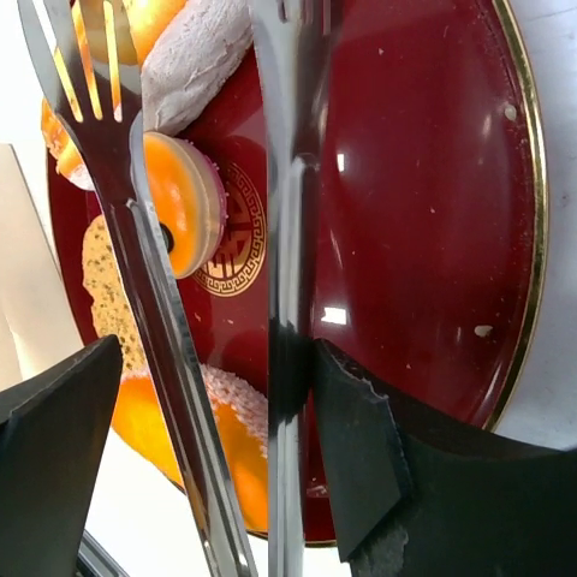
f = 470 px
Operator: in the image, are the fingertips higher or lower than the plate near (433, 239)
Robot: lower
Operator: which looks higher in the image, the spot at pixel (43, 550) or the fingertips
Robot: the fingertips
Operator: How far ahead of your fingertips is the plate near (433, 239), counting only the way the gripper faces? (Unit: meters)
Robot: about 0.034 m
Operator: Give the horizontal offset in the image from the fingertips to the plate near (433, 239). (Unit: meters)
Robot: right 0.073 m
